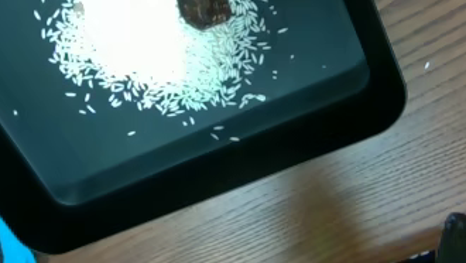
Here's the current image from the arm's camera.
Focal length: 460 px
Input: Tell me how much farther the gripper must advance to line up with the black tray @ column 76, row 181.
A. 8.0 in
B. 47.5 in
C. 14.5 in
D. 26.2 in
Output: A
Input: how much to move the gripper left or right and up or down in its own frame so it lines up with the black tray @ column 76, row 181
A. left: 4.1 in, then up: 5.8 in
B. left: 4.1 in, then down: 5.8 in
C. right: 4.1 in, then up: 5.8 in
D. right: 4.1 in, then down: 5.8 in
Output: B
